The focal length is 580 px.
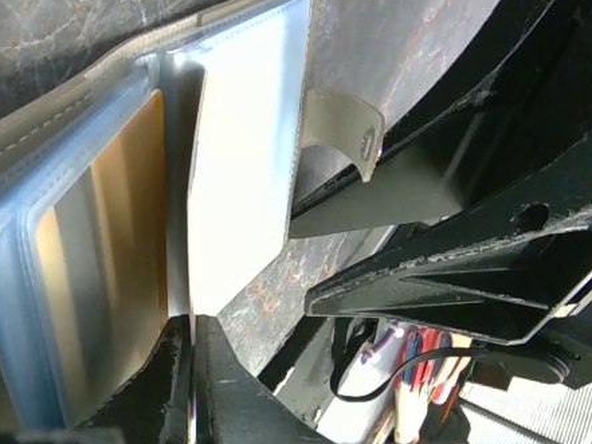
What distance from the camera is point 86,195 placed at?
0.111 metres

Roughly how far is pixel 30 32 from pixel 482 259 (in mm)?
156

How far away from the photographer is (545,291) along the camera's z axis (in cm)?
20.7

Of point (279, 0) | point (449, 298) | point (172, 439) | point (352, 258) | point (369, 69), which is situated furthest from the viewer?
point (352, 258)

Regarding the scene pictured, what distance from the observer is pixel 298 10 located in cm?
17.0

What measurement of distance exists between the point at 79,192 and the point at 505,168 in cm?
17.1

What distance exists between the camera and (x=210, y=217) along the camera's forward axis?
0.555 feet

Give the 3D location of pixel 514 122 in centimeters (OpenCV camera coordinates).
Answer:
(7.6, -3.5, 22.3)

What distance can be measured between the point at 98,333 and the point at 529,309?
15.5 cm

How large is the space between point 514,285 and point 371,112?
0.076 metres

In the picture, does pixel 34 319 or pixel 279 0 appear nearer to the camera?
pixel 34 319

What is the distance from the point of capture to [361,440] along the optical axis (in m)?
0.648

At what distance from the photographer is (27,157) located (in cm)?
10.4

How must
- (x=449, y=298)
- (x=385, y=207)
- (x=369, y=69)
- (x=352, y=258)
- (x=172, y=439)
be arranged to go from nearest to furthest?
(x=172, y=439) < (x=449, y=298) < (x=385, y=207) < (x=369, y=69) < (x=352, y=258)

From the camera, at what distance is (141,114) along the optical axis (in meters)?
0.127

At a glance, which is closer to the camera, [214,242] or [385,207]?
[214,242]

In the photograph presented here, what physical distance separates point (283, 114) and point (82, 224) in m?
0.089

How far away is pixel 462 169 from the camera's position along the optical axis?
23.5 centimetres

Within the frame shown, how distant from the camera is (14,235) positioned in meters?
0.091

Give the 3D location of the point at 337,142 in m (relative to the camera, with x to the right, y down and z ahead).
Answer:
(0.013, -0.027, 0.208)

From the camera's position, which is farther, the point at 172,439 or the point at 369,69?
the point at 369,69

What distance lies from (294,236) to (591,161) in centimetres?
10.7

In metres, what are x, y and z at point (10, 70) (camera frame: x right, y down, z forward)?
(-0.051, -0.027, 0.099)
